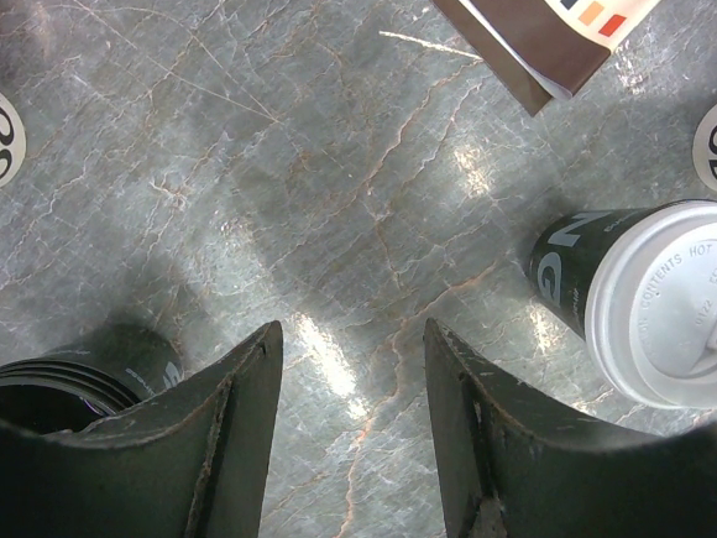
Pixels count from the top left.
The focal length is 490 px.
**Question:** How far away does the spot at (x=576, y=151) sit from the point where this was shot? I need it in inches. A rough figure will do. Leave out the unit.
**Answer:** 11

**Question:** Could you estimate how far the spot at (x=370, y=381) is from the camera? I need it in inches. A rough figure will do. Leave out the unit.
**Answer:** 12

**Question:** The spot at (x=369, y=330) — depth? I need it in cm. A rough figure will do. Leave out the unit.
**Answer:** 30

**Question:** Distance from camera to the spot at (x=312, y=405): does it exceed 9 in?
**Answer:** yes

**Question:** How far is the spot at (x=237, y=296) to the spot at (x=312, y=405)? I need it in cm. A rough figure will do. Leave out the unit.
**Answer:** 8

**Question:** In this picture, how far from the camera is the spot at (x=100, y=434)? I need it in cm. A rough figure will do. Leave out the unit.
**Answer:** 7

